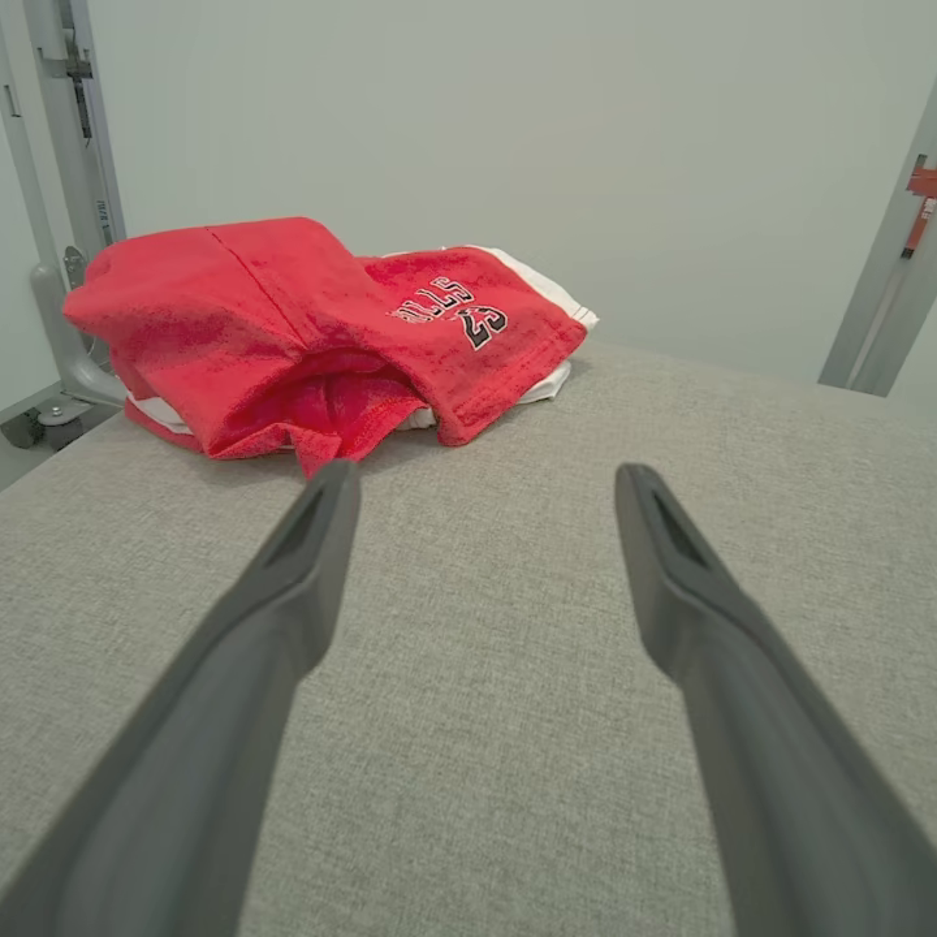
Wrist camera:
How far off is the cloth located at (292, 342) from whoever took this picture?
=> Looks like 296 mm.
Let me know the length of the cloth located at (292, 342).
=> It's 269 mm long.
